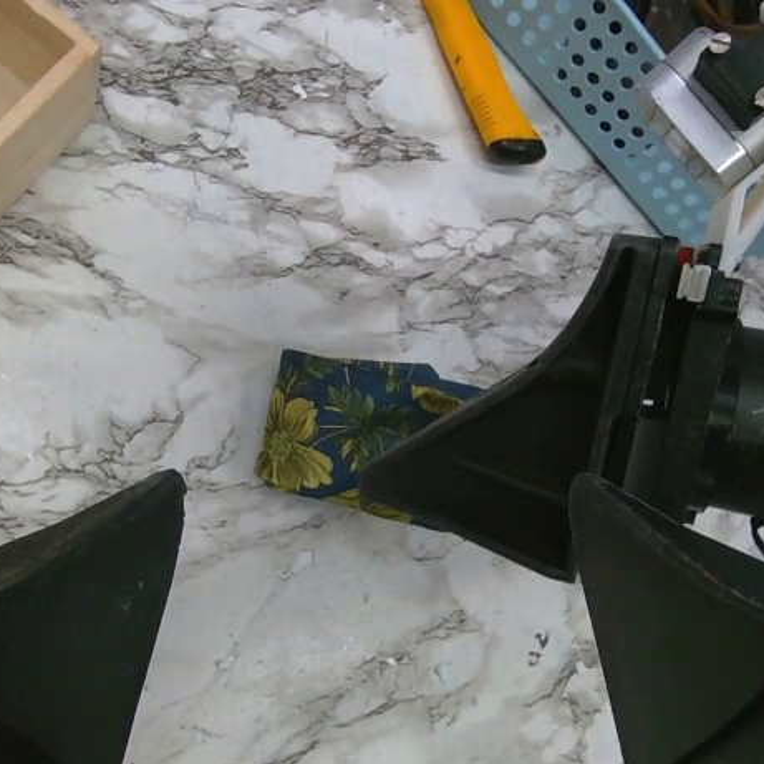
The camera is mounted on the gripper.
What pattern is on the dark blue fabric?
Yellow flowers and green leaves

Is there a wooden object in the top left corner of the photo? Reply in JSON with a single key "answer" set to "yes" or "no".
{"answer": "yes"}

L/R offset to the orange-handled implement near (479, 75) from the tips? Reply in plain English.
5.2 cm right.

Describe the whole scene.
Black gripper jaws come in from the bottom corners and the right side, over a white and grey marbled surface. A piece of patterned fabric lies in the middle, partly hidden by the jaw on the right. Around the top are part of a light wooden box, a yellow-orange handle with a black end, and a light blue perforated object.

